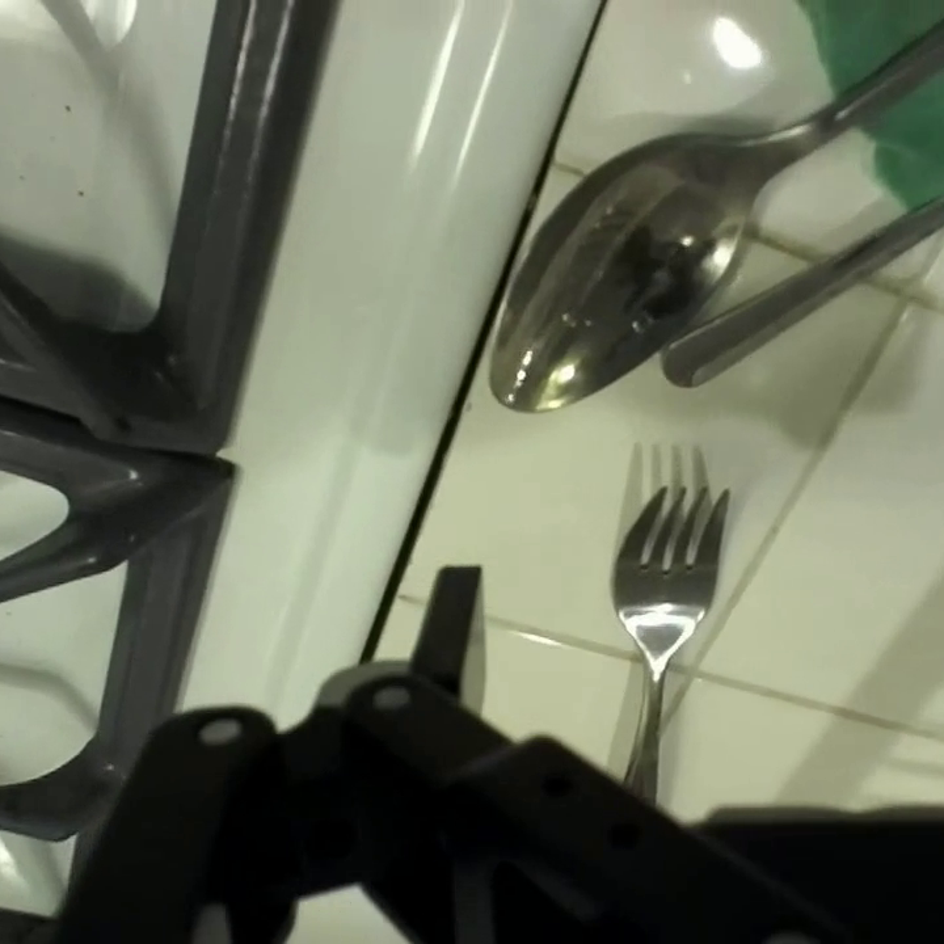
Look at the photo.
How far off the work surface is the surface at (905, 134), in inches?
0.6
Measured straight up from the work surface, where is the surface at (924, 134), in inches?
0.6
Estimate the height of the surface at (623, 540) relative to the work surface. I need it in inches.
0.0
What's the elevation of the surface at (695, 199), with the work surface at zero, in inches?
0.6
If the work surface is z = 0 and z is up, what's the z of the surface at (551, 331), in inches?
0.9
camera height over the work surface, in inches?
7.3
